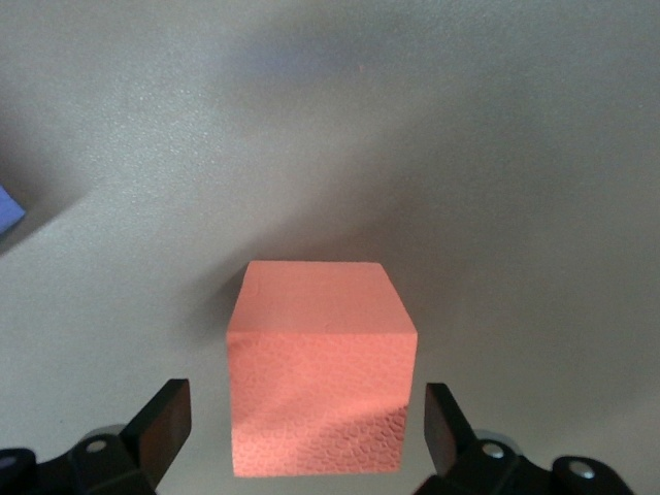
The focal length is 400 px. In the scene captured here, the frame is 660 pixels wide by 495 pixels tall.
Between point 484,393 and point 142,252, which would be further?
point 484,393

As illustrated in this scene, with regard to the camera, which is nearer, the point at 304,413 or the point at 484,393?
the point at 304,413

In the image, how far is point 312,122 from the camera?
0.159 m

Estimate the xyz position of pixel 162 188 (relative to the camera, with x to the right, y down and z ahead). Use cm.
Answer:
(-7.0, -2.6, 16.3)

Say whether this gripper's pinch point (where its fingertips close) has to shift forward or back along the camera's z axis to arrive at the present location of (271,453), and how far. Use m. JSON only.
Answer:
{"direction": "back", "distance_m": 0.032}

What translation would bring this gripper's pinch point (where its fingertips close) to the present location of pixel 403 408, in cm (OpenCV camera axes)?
(3.3, -1.1, -3.4)

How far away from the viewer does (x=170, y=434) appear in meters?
0.135

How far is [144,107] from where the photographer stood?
152 millimetres

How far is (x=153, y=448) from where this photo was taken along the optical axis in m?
0.122

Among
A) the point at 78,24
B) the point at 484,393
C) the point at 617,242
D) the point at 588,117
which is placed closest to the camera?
the point at 78,24

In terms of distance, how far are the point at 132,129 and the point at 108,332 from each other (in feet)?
0.305

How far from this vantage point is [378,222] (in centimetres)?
17.6

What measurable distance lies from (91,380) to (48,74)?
0.135m

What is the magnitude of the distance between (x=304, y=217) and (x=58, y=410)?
0.156 metres

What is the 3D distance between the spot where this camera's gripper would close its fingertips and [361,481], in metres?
0.098

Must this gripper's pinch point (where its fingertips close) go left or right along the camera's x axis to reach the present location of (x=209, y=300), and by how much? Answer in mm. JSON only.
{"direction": "left", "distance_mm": 46}

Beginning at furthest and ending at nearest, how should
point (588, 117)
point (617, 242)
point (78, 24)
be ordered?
point (617, 242) > point (588, 117) > point (78, 24)

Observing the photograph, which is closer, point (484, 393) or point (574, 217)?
point (574, 217)

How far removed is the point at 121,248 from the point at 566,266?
205mm

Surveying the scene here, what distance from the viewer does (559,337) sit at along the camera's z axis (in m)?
0.206

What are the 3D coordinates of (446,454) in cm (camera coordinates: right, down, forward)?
(3.5, 6.2, 12.2)

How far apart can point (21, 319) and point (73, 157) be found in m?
0.080

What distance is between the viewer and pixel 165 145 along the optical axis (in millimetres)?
158

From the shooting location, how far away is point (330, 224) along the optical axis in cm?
17.4

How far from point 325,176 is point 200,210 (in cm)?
5.4

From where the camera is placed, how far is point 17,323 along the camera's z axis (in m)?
0.177

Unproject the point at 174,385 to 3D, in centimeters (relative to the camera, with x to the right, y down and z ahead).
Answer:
(-5.7, 4.8, 14.4)
